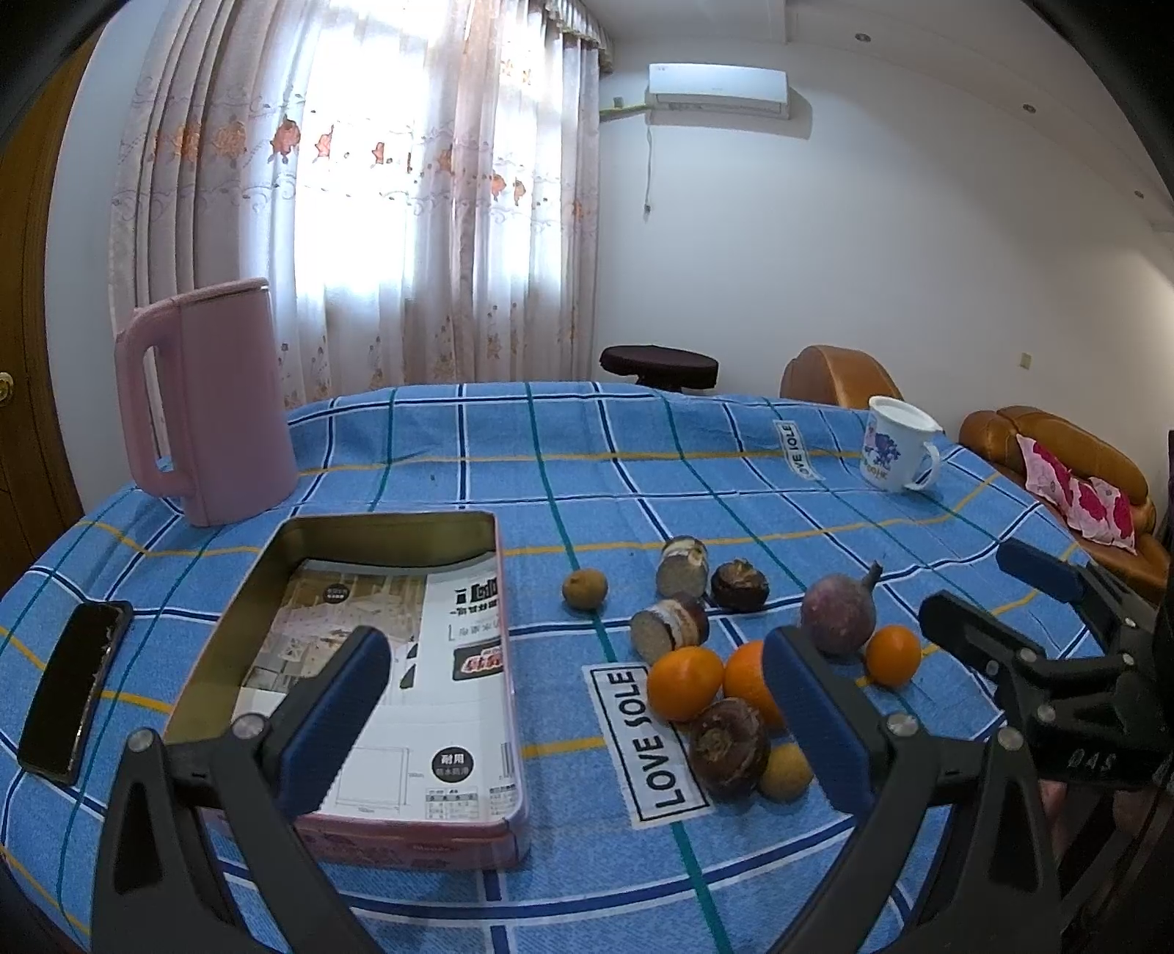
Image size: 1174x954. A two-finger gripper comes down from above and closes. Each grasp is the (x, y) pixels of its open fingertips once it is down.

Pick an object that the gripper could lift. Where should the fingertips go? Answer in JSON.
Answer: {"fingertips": [[544, 593], [623, 597]]}

